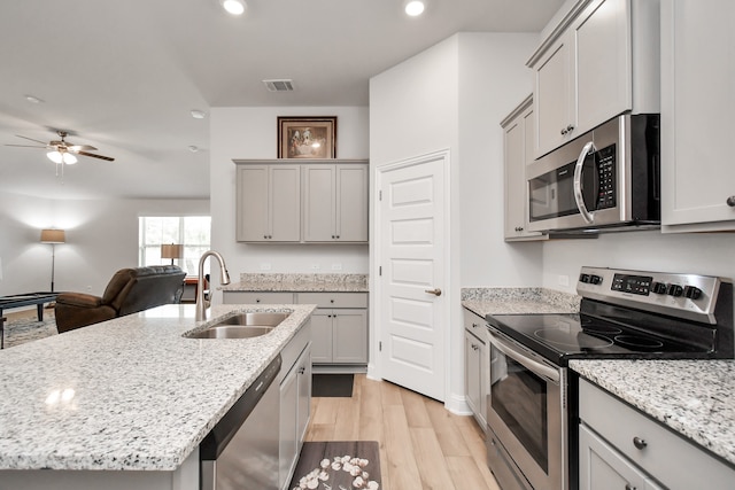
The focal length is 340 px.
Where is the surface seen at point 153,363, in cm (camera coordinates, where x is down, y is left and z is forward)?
(38, 69, 109)

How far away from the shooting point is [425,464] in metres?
2.01

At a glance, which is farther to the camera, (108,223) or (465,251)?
(108,223)

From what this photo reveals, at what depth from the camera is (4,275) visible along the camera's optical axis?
7191mm

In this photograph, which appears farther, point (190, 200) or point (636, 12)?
point (190, 200)

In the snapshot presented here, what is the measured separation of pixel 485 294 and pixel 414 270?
624 millimetres

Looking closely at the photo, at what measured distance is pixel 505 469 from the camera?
1.71 m

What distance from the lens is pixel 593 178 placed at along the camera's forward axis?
144cm

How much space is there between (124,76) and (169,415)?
12.9 feet

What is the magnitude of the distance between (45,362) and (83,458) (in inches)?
29.6

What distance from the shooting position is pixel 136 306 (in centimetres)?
413

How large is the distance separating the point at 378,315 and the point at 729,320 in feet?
7.90

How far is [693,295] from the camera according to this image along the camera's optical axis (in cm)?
128

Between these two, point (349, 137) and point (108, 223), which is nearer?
point (349, 137)

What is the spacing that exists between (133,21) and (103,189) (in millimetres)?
6761

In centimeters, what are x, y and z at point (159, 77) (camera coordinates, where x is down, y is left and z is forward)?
(-171, 213, 346)

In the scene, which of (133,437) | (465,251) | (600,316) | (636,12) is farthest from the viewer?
(465,251)

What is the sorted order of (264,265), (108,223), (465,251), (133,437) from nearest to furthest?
(133,437) → (465,251) → (264,265) → (108,223)

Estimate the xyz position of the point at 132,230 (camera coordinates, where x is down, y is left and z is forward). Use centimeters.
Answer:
(-37, 579, 835)

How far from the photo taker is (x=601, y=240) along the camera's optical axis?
6.59 feet

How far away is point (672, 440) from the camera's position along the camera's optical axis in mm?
840

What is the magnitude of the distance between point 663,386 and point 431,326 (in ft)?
6.30

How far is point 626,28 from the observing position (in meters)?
1.28
